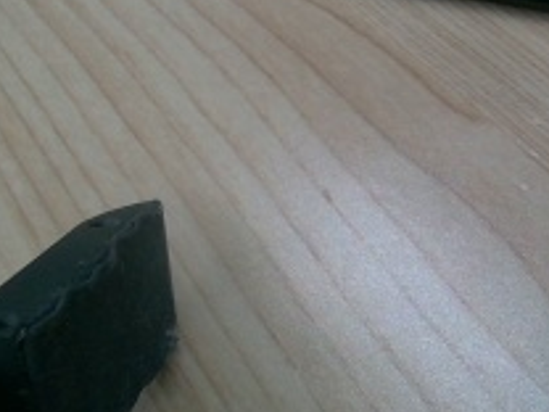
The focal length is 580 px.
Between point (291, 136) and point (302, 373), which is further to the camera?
point (291, 136)

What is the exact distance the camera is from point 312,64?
0.124 meters

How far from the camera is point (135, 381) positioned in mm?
79

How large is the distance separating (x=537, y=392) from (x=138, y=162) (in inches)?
3.34

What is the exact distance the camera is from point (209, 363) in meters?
0.099

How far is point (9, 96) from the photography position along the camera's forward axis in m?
0.132

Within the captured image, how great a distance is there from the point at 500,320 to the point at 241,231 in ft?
0.161

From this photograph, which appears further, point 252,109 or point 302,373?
point 252,109

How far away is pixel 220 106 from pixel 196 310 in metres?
0.043

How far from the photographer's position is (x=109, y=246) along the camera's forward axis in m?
0.072

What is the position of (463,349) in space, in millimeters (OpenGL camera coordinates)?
(31, -24, -92)

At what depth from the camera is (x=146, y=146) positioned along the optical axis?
0.121 meters

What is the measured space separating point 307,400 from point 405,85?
0.065 metres

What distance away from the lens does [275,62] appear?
0.126 m

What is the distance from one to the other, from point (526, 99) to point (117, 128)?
84mm

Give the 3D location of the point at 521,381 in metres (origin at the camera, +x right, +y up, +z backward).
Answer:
(0.040, -0.029, -0.088)

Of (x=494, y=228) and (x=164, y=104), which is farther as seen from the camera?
(x=164, y=104)

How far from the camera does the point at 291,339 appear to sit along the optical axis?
0.098 metres

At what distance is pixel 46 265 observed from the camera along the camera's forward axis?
0.068 m

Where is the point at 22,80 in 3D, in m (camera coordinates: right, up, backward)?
(-0.053, 0.027, -0.133)

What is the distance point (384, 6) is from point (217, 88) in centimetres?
4.2
